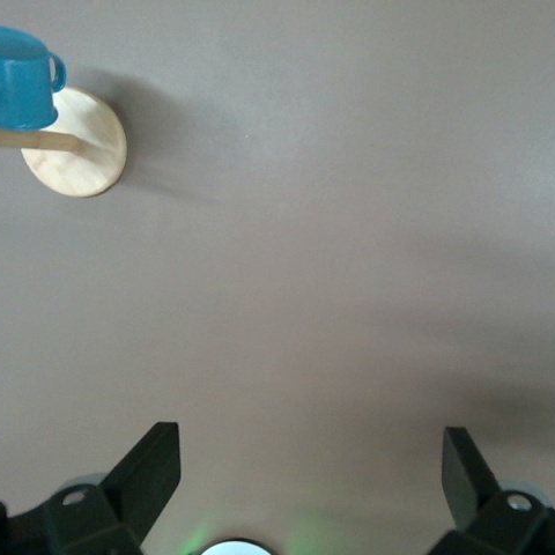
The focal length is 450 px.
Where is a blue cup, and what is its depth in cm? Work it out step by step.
Location: (10, 86)
Edges: (16, 30), (16, 128)
Apparent span = 128 − 30 = 98 px
Actual span ≈ 8.9 cm
Distance = focal length × actual span / apparent span = 450 × 8.9 / 98 = 40.9 cm
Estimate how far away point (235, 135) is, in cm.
55.8
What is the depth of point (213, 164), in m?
0.567
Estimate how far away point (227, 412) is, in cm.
64.8
